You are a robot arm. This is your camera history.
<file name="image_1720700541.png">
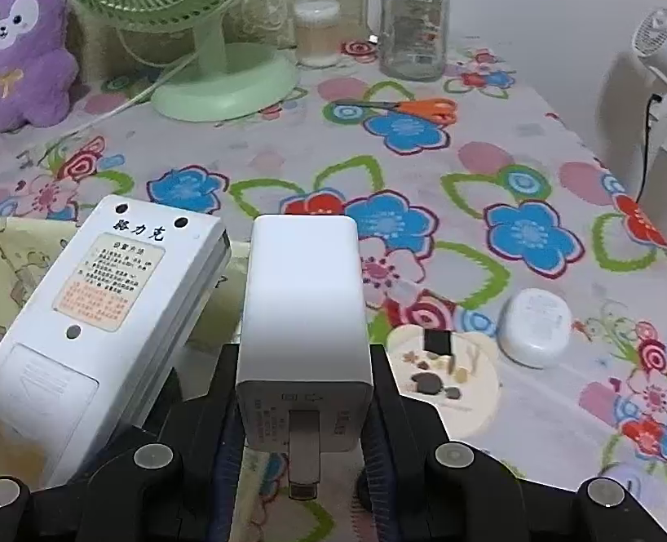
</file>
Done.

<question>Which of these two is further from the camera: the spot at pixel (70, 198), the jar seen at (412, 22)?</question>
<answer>The jar seen at (412, 22)</answer>
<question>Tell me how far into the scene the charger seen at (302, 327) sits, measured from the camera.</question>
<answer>100 millimeters</answer>
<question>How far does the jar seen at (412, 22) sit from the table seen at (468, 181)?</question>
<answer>206 millimeters</answer>
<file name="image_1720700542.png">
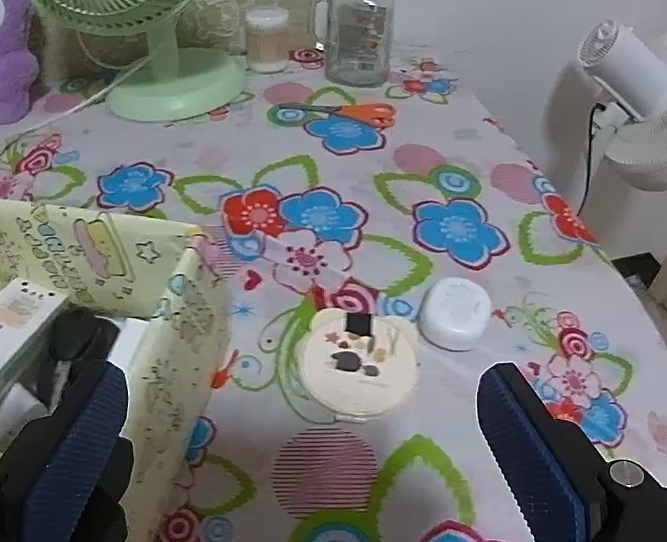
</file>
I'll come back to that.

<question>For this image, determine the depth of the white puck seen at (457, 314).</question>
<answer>313 millimeters</answer>
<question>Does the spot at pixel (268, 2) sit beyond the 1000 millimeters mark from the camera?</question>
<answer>No</answer>
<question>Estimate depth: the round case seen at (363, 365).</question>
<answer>298 millimeters</answer>
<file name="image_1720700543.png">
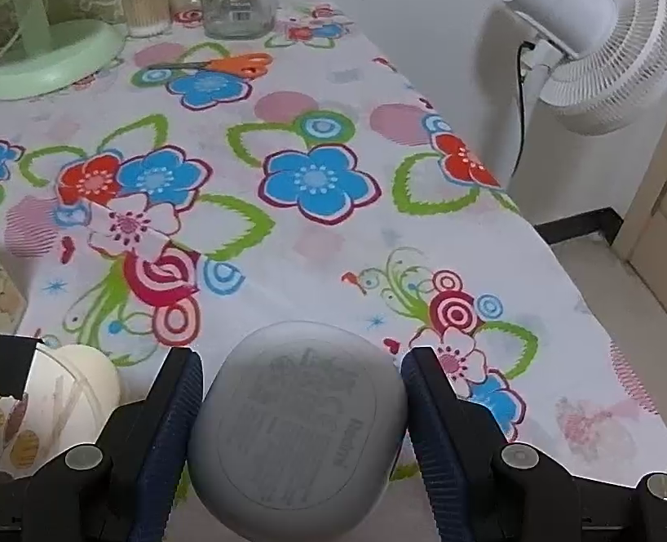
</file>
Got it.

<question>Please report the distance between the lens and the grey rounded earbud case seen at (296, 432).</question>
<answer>98 millimeters</answer>
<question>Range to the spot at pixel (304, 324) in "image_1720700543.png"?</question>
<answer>114 millimeters</answer>
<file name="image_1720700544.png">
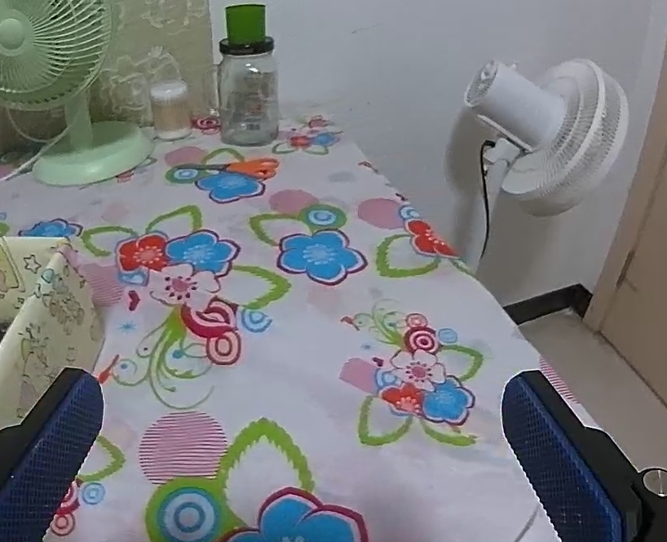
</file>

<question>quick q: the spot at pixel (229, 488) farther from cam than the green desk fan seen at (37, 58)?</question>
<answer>No</answer>
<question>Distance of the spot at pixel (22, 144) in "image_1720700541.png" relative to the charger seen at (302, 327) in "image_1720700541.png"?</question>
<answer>546 millimeters</answer>
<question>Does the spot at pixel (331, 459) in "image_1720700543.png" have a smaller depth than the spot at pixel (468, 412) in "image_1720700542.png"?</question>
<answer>Yes</answer>
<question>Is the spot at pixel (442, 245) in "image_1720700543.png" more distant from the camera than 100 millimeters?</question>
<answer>Yes</answer>
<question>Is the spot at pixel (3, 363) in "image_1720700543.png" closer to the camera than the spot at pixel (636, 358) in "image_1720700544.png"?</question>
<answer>Yes</answer>
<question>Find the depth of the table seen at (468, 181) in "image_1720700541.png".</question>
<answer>410 millimeters</answer>
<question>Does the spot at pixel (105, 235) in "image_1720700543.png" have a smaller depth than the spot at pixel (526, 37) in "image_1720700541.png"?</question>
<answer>Yes</answer>
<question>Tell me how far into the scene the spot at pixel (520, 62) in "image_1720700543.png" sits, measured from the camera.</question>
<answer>630 millimeters</answer>
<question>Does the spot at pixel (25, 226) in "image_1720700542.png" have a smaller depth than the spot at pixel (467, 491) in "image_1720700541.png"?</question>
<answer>No</answer>
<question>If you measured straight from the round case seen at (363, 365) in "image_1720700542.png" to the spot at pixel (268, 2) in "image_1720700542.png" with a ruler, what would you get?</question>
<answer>521 millimeters</answer>
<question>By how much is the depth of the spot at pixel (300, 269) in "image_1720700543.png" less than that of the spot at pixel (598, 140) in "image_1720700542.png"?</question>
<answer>421 millimeters</answer>
